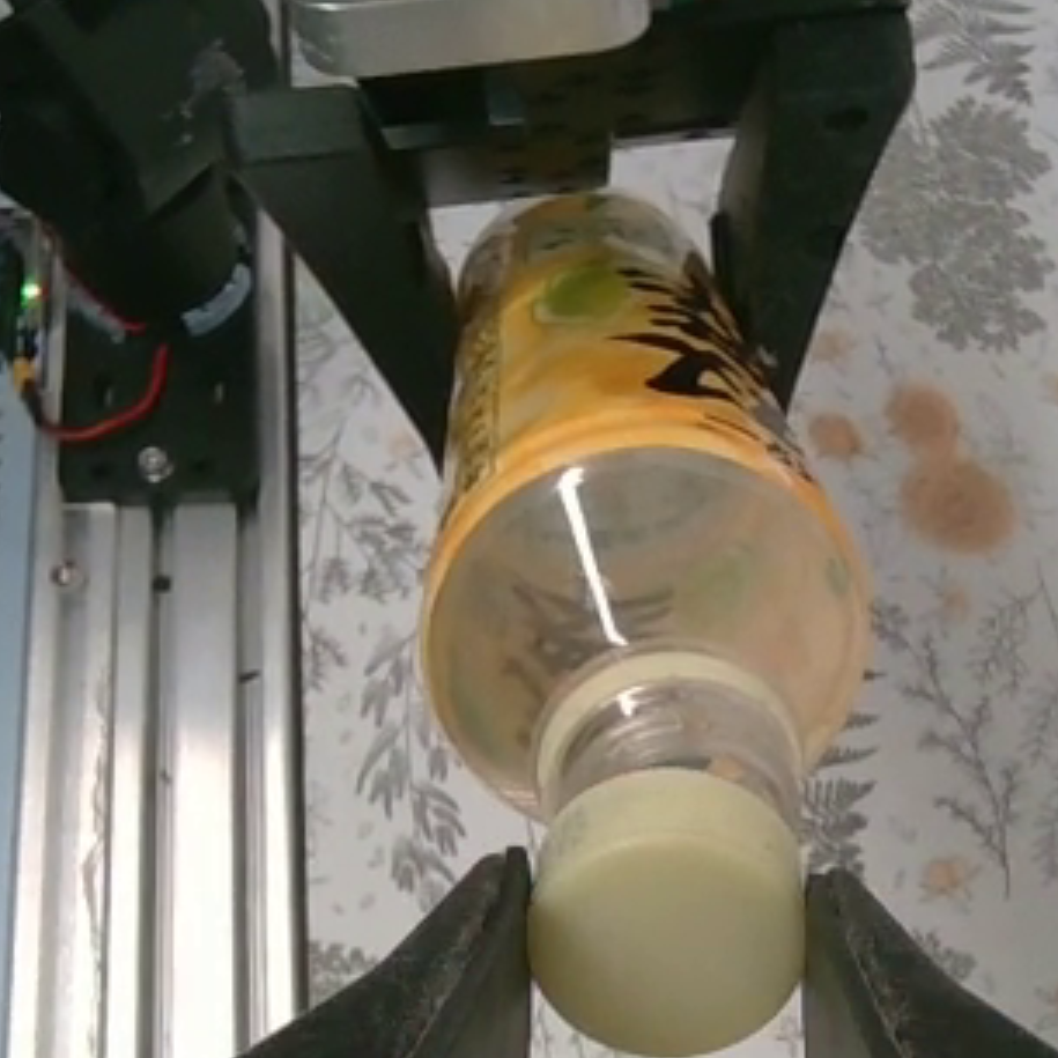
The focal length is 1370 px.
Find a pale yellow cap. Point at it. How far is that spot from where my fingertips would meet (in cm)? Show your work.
Where the fingertips would meet: pixel (670, 895), depth ≈ 14.9 cm
Pale yellow cap: pixel (667, 903), depth ≈ 13.7 cm
Forward = object depth - fingertip depth = 13.7 - 14.9 = -1.2 cm
Right of the fingertips ≈ 0.0 cm
Down from the fingertips ≈ -0.1 cm
Distance = √(forward² + right² + down²) = √((-1.2)² + 0.0² + (-0.1)²) = 1.2 cm
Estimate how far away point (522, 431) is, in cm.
18.0
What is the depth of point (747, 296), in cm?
25.2
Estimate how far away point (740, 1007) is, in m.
0.143
